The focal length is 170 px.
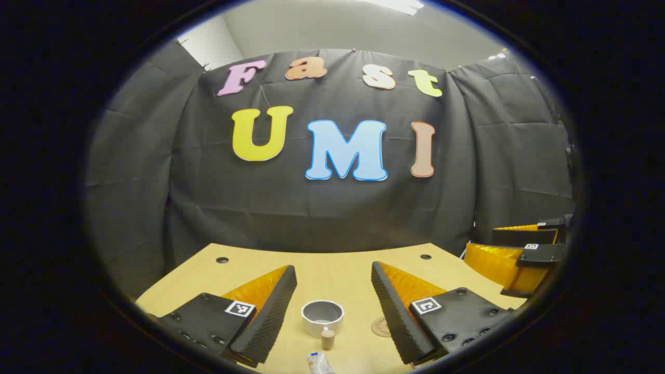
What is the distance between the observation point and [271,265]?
60.2 centimetres

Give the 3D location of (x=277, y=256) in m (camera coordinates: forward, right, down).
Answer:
(0.693, -0.255, 0.339)

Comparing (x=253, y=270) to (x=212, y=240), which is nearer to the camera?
(x=253, y=270)

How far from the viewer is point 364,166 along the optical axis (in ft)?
2.54

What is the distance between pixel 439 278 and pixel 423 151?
26.69 inches

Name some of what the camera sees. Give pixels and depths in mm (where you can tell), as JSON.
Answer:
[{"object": "round coaster", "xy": [381, 327]}, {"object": "wooden desktop", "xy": [337, 265], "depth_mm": 663}, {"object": "black cloth wall", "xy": [332, 208], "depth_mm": 787}, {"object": "cup", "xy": [322, 317]}, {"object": "toothpaste", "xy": [320, 358]}]

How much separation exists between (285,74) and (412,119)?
0.77 m

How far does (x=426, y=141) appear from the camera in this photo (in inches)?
28.23

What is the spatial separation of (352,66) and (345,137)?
1.792ft

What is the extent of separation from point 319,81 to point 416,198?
88.1 centimetres

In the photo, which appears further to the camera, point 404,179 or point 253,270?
point 404,179

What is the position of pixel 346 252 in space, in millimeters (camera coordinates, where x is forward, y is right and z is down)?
(809, 77, 353)

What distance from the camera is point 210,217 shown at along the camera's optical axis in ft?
2.47

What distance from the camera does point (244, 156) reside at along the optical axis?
28.68 inches

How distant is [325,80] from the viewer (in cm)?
71.3

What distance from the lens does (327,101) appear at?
2.417 ft

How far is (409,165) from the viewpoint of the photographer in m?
0.77

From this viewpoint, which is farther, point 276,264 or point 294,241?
point 294,241
